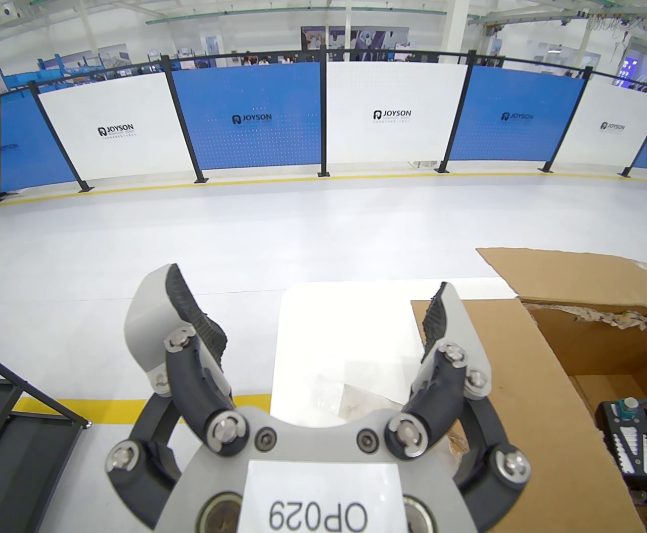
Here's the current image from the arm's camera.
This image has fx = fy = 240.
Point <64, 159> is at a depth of 97.0 in.
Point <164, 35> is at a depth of 172.3 in.
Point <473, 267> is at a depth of 60.7 in.
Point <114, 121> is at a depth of 90.9 in.
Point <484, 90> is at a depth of 92.6 in.
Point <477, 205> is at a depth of 87.6 in.
